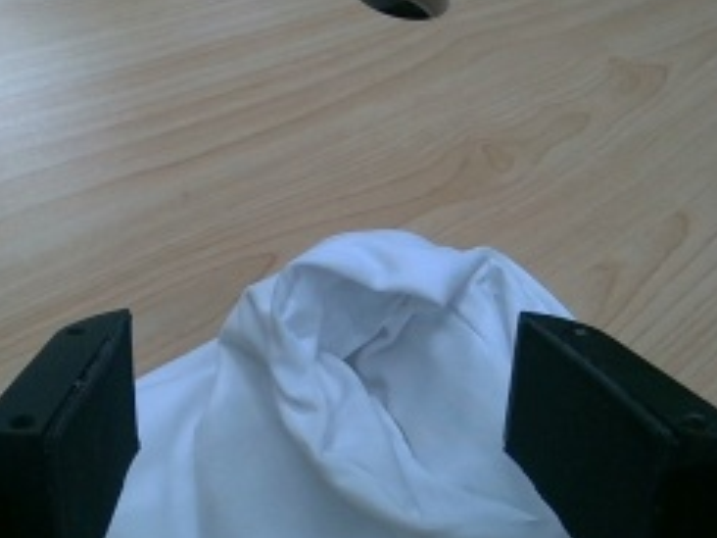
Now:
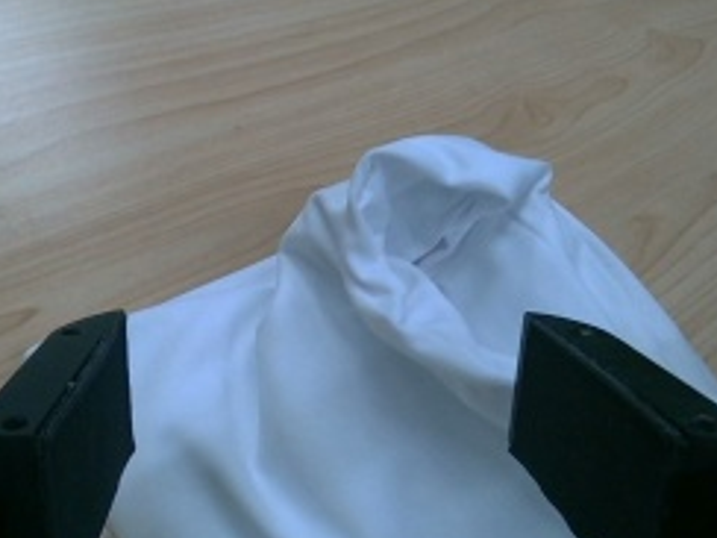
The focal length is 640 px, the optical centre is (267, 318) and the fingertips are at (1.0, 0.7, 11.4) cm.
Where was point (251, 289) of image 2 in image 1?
[192, 379]
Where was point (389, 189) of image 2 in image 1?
[318, 291]
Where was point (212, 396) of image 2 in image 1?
[149, 504]
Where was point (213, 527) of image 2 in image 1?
out of view
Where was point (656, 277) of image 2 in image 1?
[620, 329]
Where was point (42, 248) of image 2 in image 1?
out of view
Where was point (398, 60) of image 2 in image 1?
[352, 108]
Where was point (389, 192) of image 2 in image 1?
[318, 294]
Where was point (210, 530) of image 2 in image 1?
out of view
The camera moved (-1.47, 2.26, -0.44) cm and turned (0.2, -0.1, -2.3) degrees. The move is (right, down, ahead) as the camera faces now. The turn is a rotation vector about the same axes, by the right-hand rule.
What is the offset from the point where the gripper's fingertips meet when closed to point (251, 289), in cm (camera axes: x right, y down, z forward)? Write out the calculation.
In image 1: (192, 379)
Lens distortion: small
Corrected for the turn = (192, 379) rotated by (-0.2, 0.1, 2.3) degrees = (191, 378)
Parallax in y = 378 - 289 = 89 px
Pixels from centre = 378 - 318 = 60 px
Depth = (focal length * move down - pixels from centre * move ahead) / parallax = (640 * 2.26 - 60 * (-0.44)) / 89 = (1446.4 - (-26.4)) / 89 = 1472.8 / 89 = 16.5 cm
Right of the camera = (x - centre x) * depth / focal length = (251 - 267) * 16.5 / 640 = -0.4 cm
Down from the camera = (y - centre y) * depth / focal length = (289 - 318) * 16.5 / 640 = -0.7 cm
From the fingertips = (right, down, depth) - fingertips = (-0.4, -0.7, 16.5) - (1.0, 0.7, 11.4) = (-1.4, -1.4, 5.1) cm
Between the fingers? no
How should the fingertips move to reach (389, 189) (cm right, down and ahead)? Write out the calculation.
In image 1: (318, 291)
Lens distortion: small
Corrected for the turn = (318, 291) rotated by (-0.2, 0.1, 2.3) degrees = (320, 295)
Parallax in y = 295 - 189 = 106 px
Pixels from centre = 295 - 318 = -23 px
Depth = (focal length * move down - pixels from centre * move ahead) / parallax = (640 * 2.26 - (-23) * (-0.44)) / 106 = (1446.4 - 10.12) / 106 = 1436.28 / 106 = 13.5 cm
Right of the camera = (x - centre x) * depth / focal length = (389 - 267) * 13.5 / 640 = 2.6 cm
Down from the camera = (y - centre y) * depth / focal length = (189 - 318) * 13.5 / 640 = -2.7 cm
From the fingertips = (right, down, depth) - fingertips = (2.6, -2.7, 13.5) - (1.0, 0.7, 11.4) = (1.6, -3.4, 2.1) cm
Between the fingers? no
